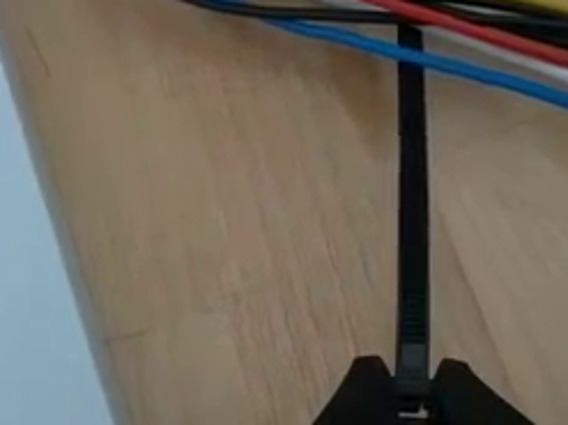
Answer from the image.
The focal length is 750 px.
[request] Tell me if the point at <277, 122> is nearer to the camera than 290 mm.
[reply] yes
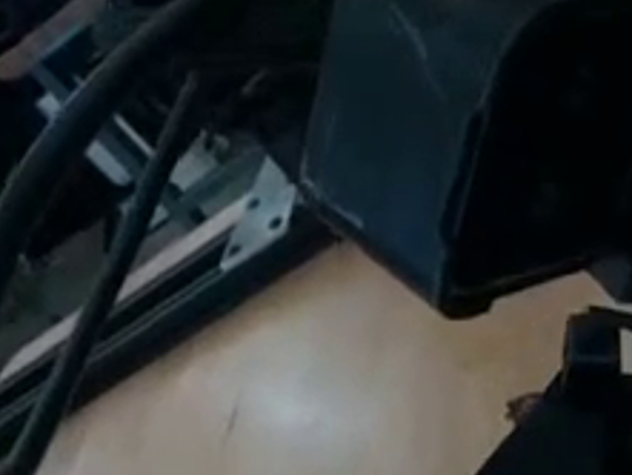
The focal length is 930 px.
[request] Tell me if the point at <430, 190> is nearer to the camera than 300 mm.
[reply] yes
